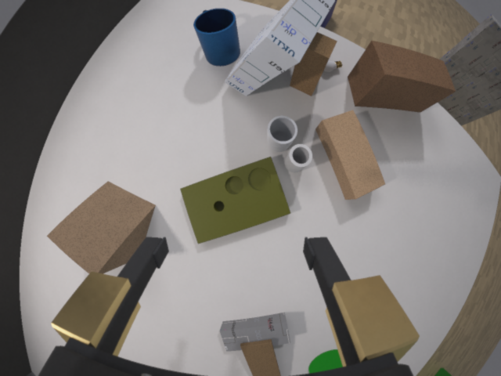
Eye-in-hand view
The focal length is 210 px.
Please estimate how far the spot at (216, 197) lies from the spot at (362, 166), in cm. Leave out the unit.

22.4

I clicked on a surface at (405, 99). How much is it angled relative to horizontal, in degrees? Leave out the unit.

90

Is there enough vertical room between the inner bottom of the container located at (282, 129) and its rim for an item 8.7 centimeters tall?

No

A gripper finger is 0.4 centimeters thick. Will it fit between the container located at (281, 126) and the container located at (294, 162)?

Yes

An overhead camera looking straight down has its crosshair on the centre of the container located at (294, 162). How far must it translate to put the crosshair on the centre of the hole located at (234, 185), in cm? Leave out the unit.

10.0

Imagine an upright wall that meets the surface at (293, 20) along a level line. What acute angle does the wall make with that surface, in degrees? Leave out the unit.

62

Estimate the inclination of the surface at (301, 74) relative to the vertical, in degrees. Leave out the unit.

0

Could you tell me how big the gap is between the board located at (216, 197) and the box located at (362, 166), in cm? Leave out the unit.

9.0

